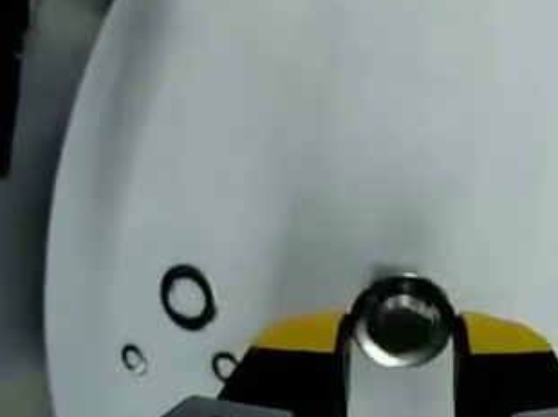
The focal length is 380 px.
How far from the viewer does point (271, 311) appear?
18.7 centimetres

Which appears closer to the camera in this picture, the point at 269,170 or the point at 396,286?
the point at 396,286

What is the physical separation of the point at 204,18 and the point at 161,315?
170 mm

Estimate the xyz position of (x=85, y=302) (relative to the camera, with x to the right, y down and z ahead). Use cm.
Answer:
(-12.8, 6.3, 22.2)

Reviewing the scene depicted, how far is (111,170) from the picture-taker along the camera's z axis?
219mm

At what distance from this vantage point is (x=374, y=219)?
0.175 metres

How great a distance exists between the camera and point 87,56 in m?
0.249

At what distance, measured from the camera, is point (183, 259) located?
202 mm

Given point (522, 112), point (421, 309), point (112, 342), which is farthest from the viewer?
point (112, 342)

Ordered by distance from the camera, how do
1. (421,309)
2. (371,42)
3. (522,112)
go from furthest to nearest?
(371,42) → (522,112) → (421,309)

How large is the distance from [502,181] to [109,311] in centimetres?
23.2

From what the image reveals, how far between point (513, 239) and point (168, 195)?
0.178 m

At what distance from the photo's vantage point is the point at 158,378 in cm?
20.5

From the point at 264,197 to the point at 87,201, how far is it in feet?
0.398

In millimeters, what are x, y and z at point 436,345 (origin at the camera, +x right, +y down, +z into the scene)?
(48, 47, 113)

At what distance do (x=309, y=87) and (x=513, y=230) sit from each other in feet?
0.406

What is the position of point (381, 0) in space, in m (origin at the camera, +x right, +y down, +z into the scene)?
(0.051, -0.112, 0.180)

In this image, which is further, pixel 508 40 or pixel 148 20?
pixel 148 20

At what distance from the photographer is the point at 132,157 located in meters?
0.215

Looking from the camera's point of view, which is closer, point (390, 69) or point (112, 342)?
point (390, 69)

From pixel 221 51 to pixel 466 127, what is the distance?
139 millimetres

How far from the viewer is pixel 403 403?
6.59 inches

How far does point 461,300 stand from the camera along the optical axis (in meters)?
0.162
